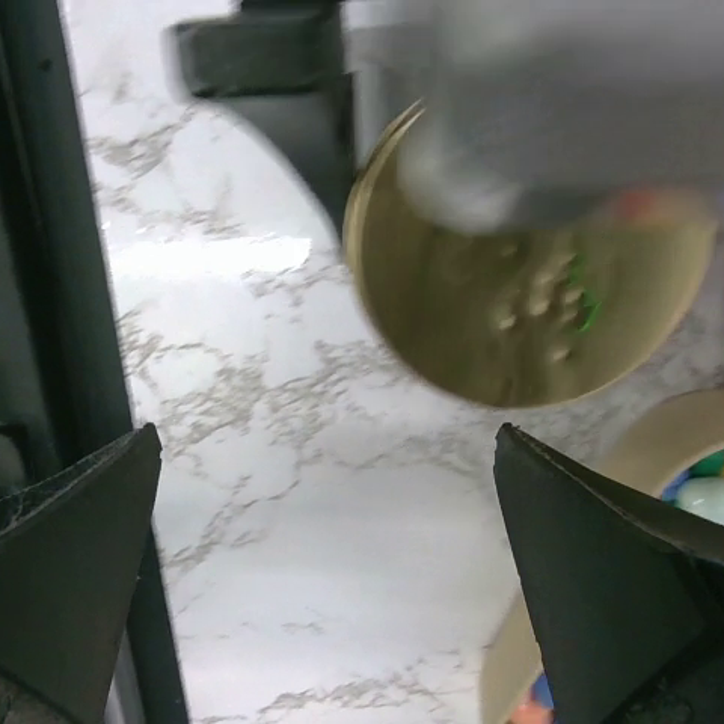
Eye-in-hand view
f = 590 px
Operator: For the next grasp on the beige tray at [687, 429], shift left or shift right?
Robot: To reach the beige tray at [687, 429], the hand has to go right.
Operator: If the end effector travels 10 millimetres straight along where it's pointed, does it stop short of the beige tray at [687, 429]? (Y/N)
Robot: Y
